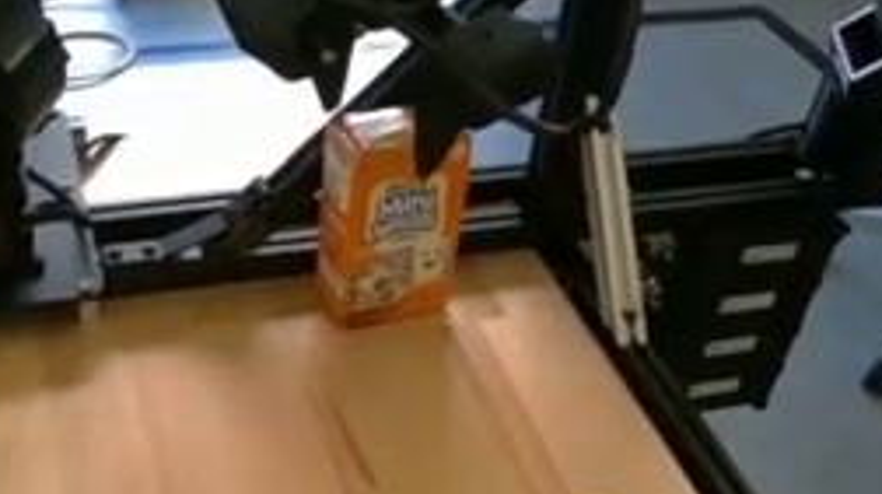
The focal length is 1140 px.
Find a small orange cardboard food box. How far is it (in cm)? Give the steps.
Pixel: (390, 208)
Edges: (324, 214), (461, 222)
Span in the image = sqrt((461 - 324)^2 + (222 - 214)^2) = 137 px
True span: about 8.2 cm
Depth = focal length * true span / span in the image = 1140 * 8.2 / 137 = 68.2 cm
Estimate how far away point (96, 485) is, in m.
0.585
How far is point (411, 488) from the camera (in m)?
0.604
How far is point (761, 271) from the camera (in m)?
0.830
